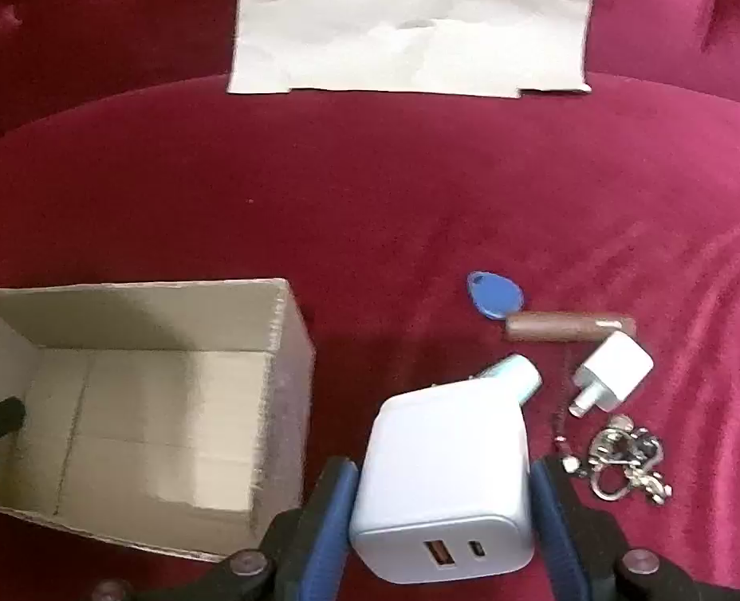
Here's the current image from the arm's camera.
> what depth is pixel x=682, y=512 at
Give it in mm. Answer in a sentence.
The camera is separated from pixel x=682, y=512 by 204 mm.
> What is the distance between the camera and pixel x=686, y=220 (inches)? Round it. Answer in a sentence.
Relative to the camera, pixel x=686, y=220 sits at a depth of 12 in.
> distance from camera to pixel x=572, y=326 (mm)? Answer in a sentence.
From the viewpoint of this photo, pixel x=572, y=326 is 248 mm away.
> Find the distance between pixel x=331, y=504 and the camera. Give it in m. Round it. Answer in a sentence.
From the viewpoint of this photo, pixel x=331, y=504 is 0.09 m away.
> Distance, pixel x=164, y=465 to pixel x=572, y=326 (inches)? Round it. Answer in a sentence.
In the real scene, pixel x=164, y=465 and pixel x=572, y=326 are separated by 9 in, point to point.
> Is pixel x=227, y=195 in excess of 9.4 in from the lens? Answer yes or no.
yes
